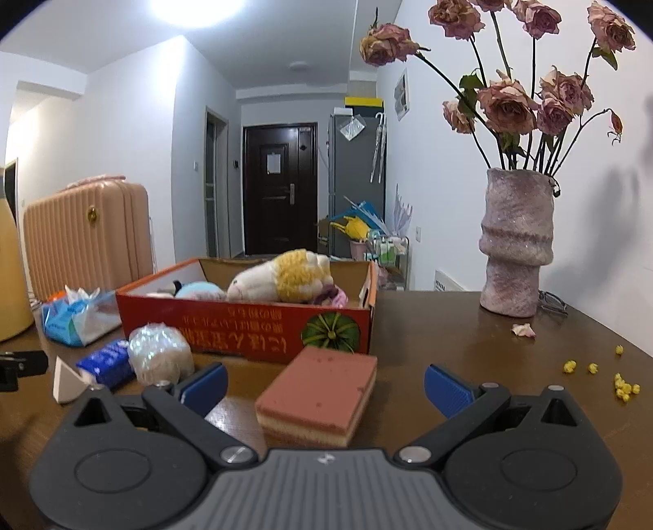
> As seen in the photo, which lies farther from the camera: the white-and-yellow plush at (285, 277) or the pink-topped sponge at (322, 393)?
white-and-yellow plush
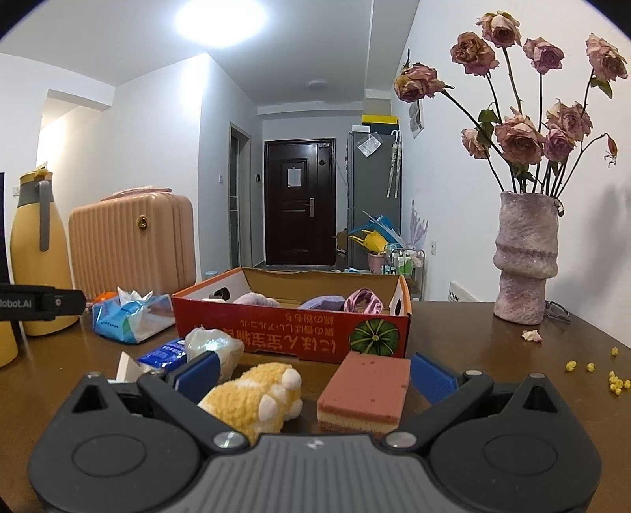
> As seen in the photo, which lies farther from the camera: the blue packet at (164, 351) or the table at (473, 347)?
table
